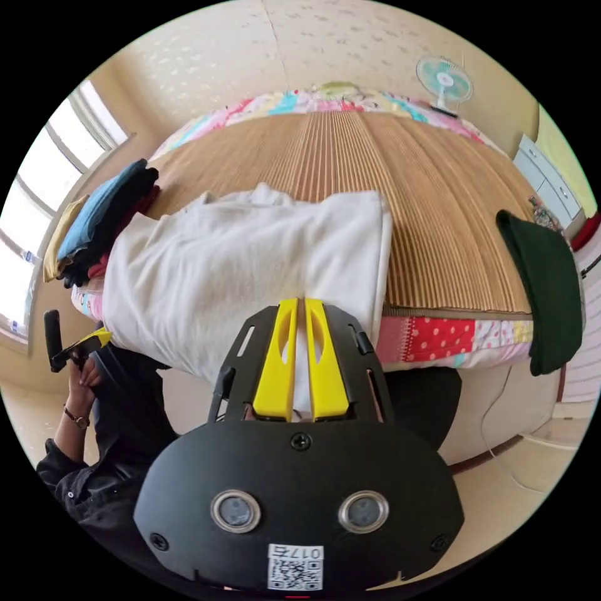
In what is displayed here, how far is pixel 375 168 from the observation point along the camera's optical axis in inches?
11.04

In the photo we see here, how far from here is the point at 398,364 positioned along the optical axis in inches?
7.69

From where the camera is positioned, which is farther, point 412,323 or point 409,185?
point 409,185

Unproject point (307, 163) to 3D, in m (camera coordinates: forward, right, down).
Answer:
(0.312, 0.015, -0.315)

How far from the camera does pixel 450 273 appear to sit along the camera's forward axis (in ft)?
0.63

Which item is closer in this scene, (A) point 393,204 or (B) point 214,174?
(A) point 393,204

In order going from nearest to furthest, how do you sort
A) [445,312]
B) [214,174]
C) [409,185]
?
[445,312]
[409,185]
[214,174]

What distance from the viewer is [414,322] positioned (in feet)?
0.61

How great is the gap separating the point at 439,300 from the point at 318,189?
0.27 metres

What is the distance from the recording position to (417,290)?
190mm

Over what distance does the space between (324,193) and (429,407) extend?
371mm

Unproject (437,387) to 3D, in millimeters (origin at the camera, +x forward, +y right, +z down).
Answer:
(181, 186, 111)

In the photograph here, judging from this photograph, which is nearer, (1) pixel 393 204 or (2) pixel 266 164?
(1) pixel 393 204

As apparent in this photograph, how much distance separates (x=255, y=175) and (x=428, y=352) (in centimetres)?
46.1

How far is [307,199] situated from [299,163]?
0.469ft

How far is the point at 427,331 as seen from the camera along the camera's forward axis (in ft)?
0.59

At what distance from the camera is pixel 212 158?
1.343ft

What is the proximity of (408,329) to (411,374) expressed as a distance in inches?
2.74

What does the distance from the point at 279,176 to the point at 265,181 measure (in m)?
0.03

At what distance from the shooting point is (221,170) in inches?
14.28

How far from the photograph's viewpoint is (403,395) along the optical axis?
0.19 meters

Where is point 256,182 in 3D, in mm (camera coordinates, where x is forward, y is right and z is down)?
(312, -94, -262)

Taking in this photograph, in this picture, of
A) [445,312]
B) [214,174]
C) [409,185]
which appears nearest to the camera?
[445,312]
